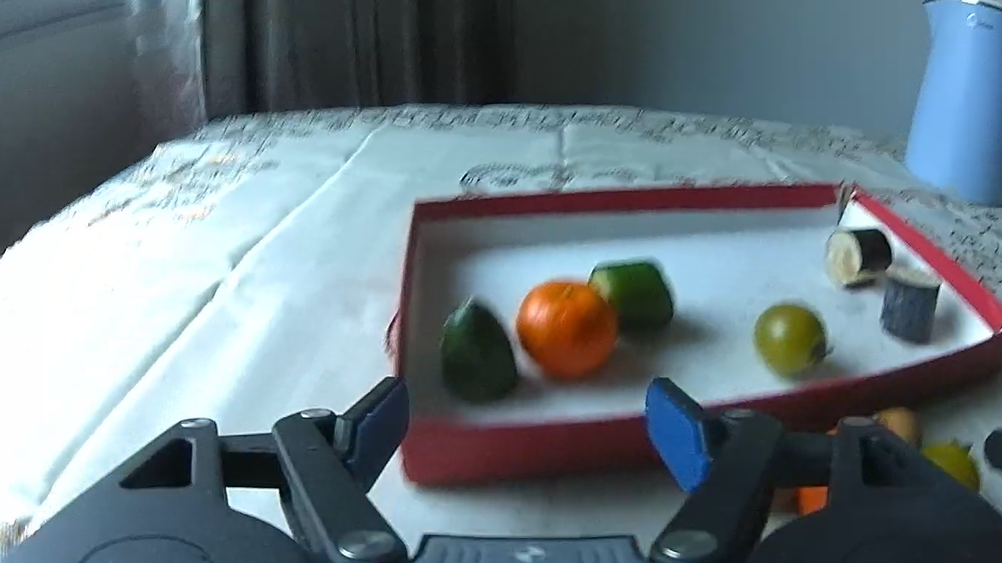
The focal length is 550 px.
Distance of the orange located at (566, 327) from the lens?
219 millimeters
checking depth order, the red tray or the light blue kettle nearer the camera?
the red tray
Determine whether the orange located at (566, 327) is narrower than 20 millimeters. Return a boolean.
false
